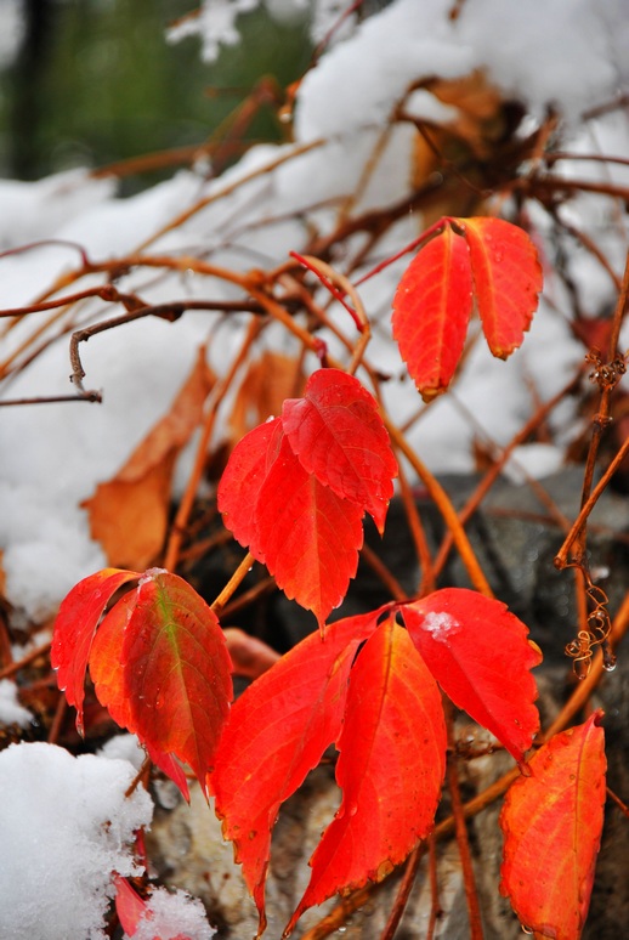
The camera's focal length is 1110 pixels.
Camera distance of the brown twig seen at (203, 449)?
32.8 cm.
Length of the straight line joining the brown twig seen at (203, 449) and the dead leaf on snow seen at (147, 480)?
4.3 cm.
